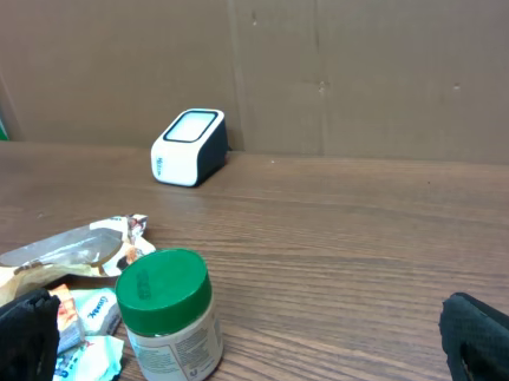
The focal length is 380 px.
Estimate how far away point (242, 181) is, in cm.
59.6
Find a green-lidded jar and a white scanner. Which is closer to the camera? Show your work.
Green-lidded jar: pixel (165, 315), depth ≈ 24.9 cm
White scanner: pixel (189, 146), depth ≈ 58.0 cm
Comparison: 24.9 < 58.0
Closer: green-lidded jar
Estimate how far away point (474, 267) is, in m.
0.37
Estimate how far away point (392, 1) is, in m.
0.52
